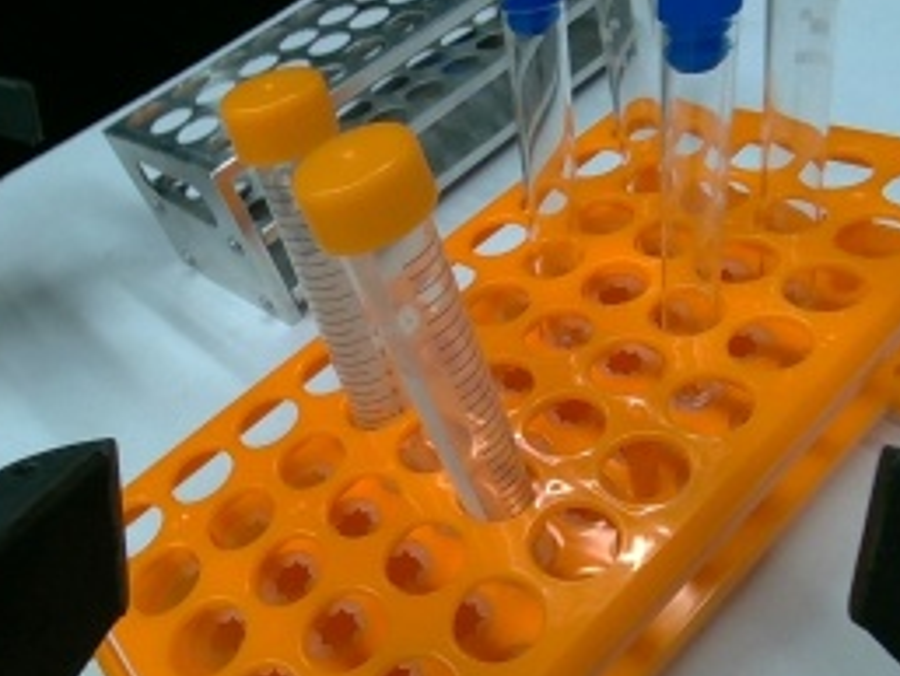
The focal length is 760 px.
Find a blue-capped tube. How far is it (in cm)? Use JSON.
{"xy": [691, 278], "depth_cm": 18.0}
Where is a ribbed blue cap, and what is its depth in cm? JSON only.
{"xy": [705, 29], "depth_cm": 14.1}
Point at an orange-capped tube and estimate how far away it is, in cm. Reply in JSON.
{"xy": [365, 180], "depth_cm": 10.9}
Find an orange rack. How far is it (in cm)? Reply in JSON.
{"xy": [379, 656], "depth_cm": 14.9}
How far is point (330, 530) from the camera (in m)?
0.174
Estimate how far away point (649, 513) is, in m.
0.153
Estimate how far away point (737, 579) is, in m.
0.174
